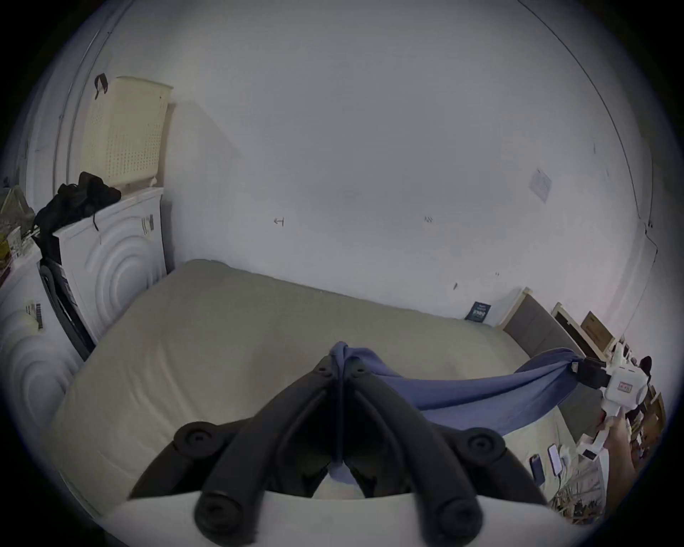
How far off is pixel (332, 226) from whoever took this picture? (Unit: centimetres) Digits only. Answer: 86.7
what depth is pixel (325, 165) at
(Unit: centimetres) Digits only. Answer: 74.1
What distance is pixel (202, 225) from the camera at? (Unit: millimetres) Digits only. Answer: 837
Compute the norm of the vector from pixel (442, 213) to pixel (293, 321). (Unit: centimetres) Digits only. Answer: 80.4
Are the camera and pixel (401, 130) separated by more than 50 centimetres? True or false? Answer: True.
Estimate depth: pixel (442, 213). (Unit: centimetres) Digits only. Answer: 83.7
